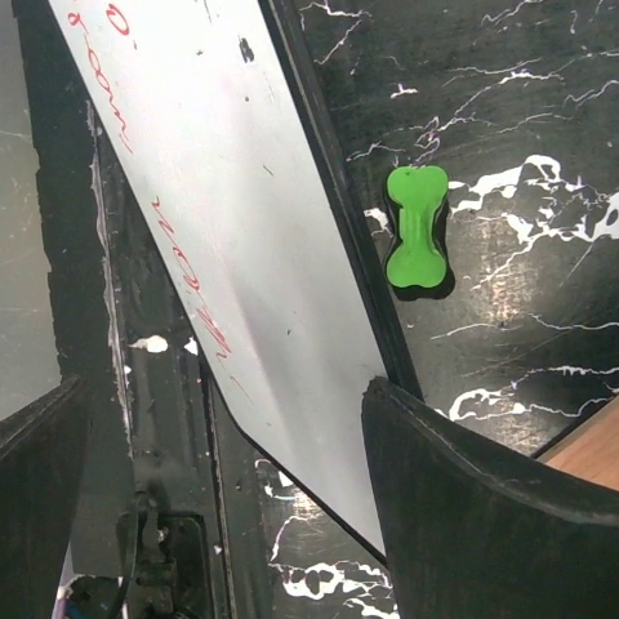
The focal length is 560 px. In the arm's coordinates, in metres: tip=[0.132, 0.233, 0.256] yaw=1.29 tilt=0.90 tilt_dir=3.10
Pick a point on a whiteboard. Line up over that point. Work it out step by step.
Whiteboard: pixel (178, 61)
Going straight down, the gripper lands at: (265, 358)
Offset right in the image ~ -0.013 m
Offset up in the image ~ 0.093 m
Image right, in the arm's axes = (cos(yaw), sin(yaw)) = (cos(1.29), sin(1.29)) = (0.277, 0.961)
Image up, in the arm's axes = (-sin(yaw), cos(yaw)) = (-0.961, 0.277)
Move = offset right * image right + offset up * image up = -0.013 * (0.277, 0.961) + 0.093 * (-0.961, 0.277) = (-0.093, 0.013) m
Target = tip + move = (0.132, 0.233) + (-0.093, 0.013) = (0.039, 0.246) m
Length of the move = sqrt((-0.093)**2 + 0.013**2) = 0.094 m
Lined up already (within 0.02 m)? 0.094 >= 0.02, so no
